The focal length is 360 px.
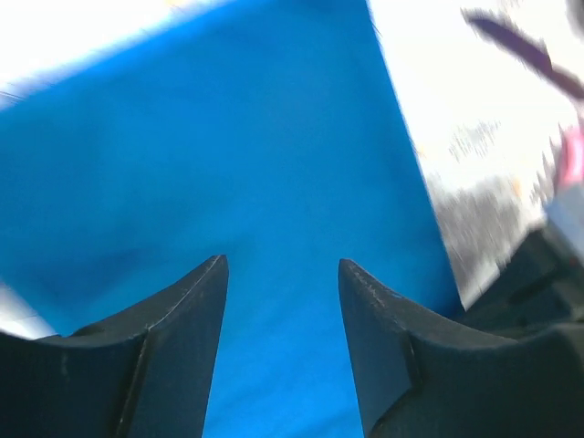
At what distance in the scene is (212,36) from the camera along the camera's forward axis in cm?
18.1

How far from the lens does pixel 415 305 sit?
0.309 ft

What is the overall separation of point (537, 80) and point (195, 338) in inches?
14.89

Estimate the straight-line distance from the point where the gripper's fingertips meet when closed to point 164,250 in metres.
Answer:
0.074

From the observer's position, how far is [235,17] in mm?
185

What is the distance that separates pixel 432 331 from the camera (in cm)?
7.4

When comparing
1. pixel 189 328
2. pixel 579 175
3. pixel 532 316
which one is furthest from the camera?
pixel 579 175

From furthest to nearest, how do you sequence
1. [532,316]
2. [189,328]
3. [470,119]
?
[470,119], [532,316], [189,328]

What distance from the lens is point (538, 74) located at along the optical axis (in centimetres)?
32.1

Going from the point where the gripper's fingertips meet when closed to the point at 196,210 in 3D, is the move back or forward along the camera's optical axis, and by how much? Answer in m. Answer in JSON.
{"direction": "forward", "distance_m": 0.044}

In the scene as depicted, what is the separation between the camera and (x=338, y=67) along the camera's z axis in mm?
219

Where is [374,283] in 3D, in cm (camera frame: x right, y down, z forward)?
(2.8, 1.9, 11.1)

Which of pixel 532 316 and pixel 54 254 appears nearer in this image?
pixel 54 254

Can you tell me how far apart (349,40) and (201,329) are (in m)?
0.195

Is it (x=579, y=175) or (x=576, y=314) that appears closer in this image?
(x=576, y=314)

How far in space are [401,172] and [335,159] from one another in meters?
0.062

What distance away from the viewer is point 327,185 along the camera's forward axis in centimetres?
23.0

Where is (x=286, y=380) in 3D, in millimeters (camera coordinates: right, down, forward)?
(2, 109, 245)

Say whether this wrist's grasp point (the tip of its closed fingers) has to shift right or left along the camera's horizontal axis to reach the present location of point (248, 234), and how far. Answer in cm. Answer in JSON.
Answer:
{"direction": "left", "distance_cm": 2.0}

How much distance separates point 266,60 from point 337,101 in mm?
52

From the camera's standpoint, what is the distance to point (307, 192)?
224 mm

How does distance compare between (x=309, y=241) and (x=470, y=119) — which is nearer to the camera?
(x=309, y=241)

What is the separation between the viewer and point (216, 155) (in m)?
0.194

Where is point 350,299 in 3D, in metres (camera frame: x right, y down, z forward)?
(0.021, 0.025, 0.116)

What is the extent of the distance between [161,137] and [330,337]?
0.175m

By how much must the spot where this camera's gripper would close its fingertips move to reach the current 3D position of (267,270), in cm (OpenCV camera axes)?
(-0.9, 1.2, 7.2)

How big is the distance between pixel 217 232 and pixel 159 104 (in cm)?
7.3
